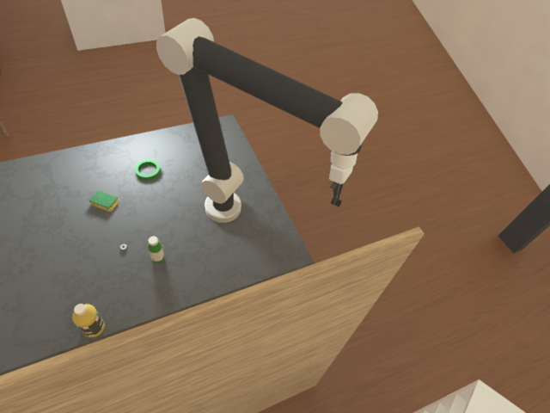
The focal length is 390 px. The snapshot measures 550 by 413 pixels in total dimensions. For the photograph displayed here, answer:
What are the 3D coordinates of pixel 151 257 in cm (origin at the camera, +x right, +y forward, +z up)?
(-43.7, 138.5, -18.1)

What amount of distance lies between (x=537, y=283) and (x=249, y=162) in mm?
1973

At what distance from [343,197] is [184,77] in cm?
176.3

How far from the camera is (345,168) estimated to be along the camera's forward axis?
3.466ft

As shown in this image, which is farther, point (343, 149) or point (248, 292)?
point (343, 149)

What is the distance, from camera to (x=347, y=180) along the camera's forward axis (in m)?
2.788

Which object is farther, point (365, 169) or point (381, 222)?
point (365, 169)

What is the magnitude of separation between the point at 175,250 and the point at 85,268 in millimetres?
311

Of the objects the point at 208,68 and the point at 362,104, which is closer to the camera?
the point at 362,104

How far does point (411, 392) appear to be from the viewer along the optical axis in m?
1.953

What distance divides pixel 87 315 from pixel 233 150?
3.062ft

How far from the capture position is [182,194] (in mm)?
1604

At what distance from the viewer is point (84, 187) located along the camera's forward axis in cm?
158.1

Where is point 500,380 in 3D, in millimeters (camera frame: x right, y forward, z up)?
(1172, 2030, -904)

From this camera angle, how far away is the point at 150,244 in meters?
1.323

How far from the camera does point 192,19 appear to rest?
42.30 inches

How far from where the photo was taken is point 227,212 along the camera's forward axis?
1.529 m
